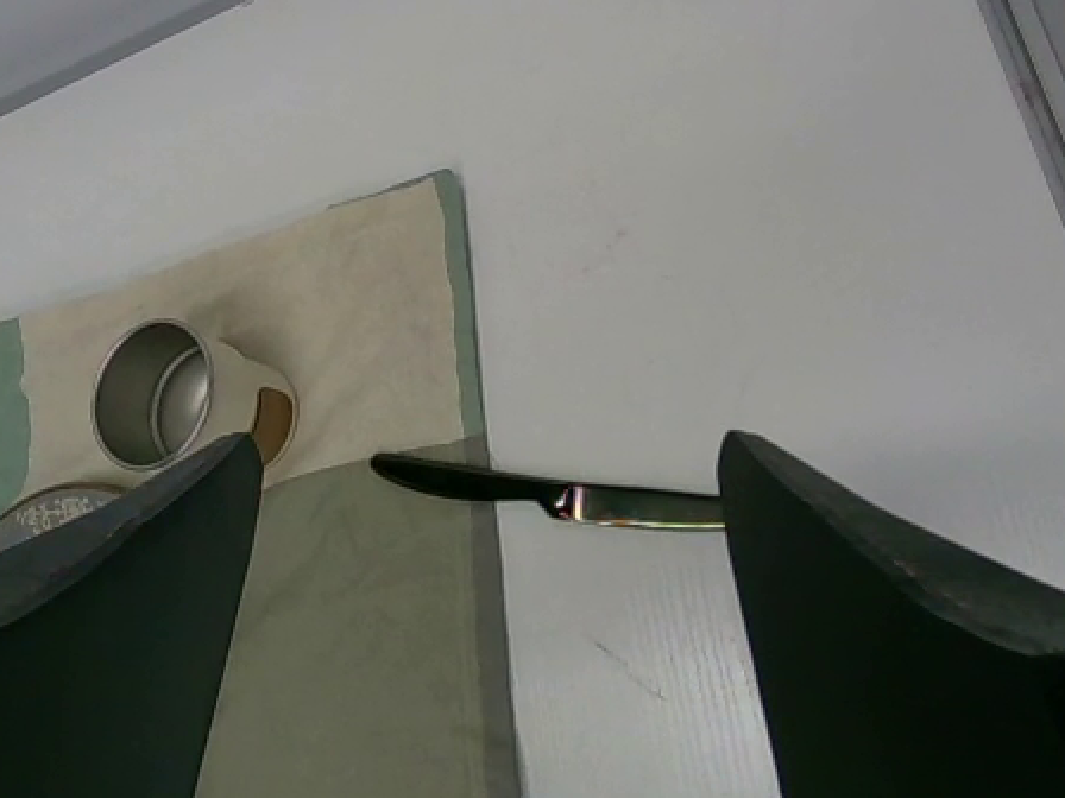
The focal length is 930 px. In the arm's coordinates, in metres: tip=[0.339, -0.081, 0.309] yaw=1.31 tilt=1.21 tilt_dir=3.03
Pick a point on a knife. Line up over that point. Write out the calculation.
Knife: pixel (574, 502)
Spot straight below the gripper: (748, 569)
Error right in the image: about -0.078 m
Error up in the image: about 0.034 m
Image right, in the arm's axes = (cos(yaw), sin(yaw)) = (cos(1.31), sin(1.31)) = (0.258, 0.966)
Image up, in the arm's axes = (-sin(yaw), cos(yaw)) = (-0.966, 0.258)
Move = error right * image right + error up * image up = -0.078 * (0.258, 0.966) + 0.034 * (-0.966, 0.258) = (-0.053, -0.067) m
Target = tip + move = (0.339, -0.081) + (-0.053, -0.067) = (0.286, -0.148) m
Distance to move = sqrt((-0.053)^2 + (-0.067)^2) = 0.085 m
Lined up already (within 0.02 m)? 0.085 >= 0.02, so no
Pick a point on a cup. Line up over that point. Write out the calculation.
Cup: pixel (177, 385)
Spot straight below the gripper: (748, 569)
Error right in the image: about -0.297 m
Error up in the image: about 0.107 m
Image right, in the arm's axes = (cos(yaw), sin(yaw)) = (cos(1.31), sin(1.31)) = (0.258, 0.966)
Image up, in the arm's axes = (-sin(yaw), cos(yaw)) = (-0.966, 0.258)
Move = error right * image right + error up * image up = -0.297 * (0.258, 0.966) + 0.107 * (-0.966, 0.258) = (-0.180, -0.259) m
Target = tip + move = (0.339, -0.081) + (-0.180, -0.259) = (0.159, -0.340) m
Distance to move = sqrt((-0.180)^2 + (-0.259)^2) = 0.315 m
Lined up already (within 0.02 m)? 0.315 >= 0.02, so no
